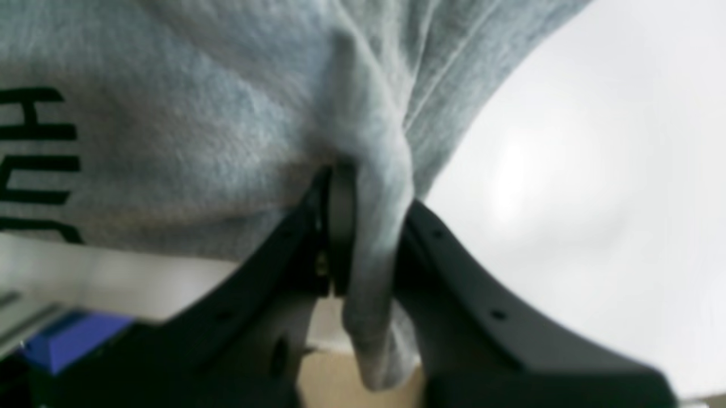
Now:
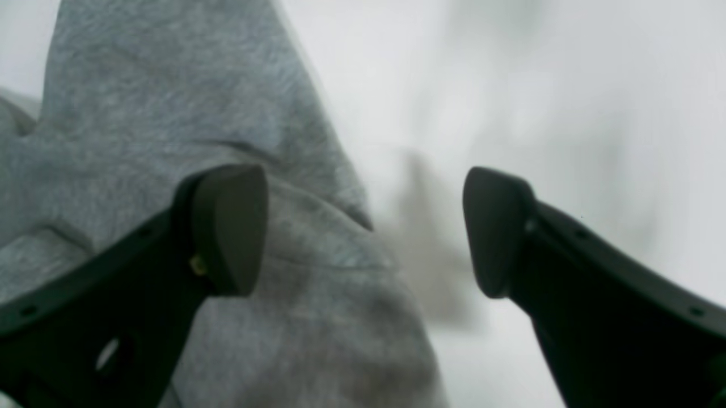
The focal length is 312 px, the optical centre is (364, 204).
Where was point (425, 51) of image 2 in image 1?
out of view
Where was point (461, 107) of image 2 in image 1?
out of view
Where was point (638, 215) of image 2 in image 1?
out of view
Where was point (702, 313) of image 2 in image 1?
on the gripper
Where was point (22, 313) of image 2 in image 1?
on the gripper
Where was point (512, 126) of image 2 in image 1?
out of view
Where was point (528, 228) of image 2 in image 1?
on the gripper
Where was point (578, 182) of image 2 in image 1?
out of view
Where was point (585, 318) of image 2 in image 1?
on the gripper
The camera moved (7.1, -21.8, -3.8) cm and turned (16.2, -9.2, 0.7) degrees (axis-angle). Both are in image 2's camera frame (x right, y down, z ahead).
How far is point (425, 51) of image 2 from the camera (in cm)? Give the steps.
In image 1: out of view, so can't triangulate
Estimated depth: about 15.5 cm
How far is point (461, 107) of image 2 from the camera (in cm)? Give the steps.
In image 1: out of view, so can't triangulate
Estimated depth: about 15.1 cm
